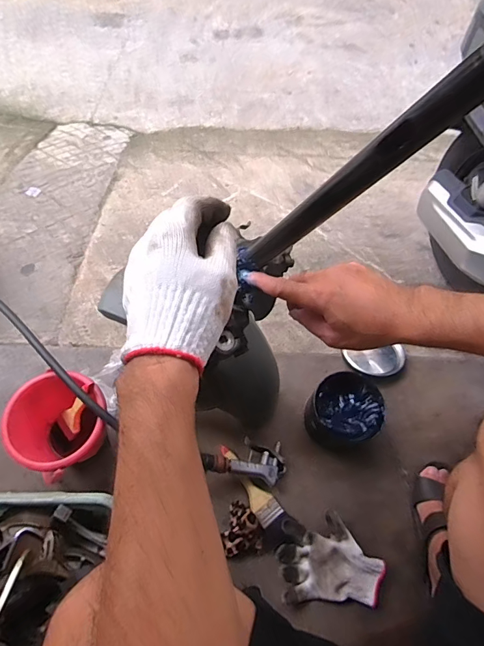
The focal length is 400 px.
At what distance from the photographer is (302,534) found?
66.2 centimetres

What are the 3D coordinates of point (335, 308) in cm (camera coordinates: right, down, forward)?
(8.7, -1.4, 37.1)

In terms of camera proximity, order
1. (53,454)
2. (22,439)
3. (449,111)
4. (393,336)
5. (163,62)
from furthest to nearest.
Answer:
(163,62) > (53,454) > (22,439) > (393,336) > (449,111)

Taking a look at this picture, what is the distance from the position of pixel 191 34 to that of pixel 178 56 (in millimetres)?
192

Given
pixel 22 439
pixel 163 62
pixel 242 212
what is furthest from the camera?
pixel 163 62

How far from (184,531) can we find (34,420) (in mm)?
522

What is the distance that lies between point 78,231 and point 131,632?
93.3cm

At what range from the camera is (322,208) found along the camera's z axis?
1.075 feet

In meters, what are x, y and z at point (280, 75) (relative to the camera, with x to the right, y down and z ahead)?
(0.159, -1.030, 1.669)

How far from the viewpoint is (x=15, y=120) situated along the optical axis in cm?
136.4

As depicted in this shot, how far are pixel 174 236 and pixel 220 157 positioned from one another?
44.10 inches

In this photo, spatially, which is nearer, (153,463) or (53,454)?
(153,463)

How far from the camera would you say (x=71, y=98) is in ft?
4.87

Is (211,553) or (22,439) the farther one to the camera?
(22,439)

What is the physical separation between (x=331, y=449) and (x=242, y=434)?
17.0cm

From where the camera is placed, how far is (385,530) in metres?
0.70

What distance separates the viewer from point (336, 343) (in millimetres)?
391

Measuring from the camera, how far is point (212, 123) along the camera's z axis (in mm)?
1505

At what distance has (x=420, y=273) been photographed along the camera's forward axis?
0.99 meters

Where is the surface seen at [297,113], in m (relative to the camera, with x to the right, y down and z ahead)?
(0.216, -0.813, 1.555)

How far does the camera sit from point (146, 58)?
165.0 centimetres

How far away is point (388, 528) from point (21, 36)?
2.16 metres

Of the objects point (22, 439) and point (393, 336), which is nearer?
point (393, 336)
